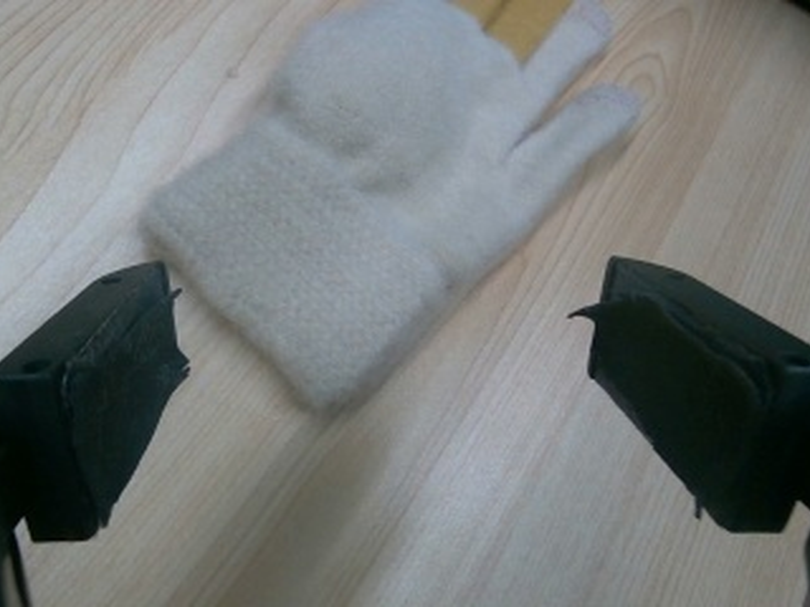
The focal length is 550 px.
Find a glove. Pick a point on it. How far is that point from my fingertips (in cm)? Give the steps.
Where the fingertips would meet: at (373, 279), depth ≈ 10.8 cm
Glove: at (342, 221), depth ≈ 15.5 cm
Forward = object depth − fingertip depth = 15.5 − 10.8 = 4.7 cm
Right of the fingertips ≈ -0.7 cm
Down from the fingertips ≈ -1.9 cm
Total distance = √(forward² + right² + down²) = √(4.7² + (-0.7)² + (-1.9)²) = 5.1 cm
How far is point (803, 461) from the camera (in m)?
0.07
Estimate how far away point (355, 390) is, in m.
0.15
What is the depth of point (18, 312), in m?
0.14
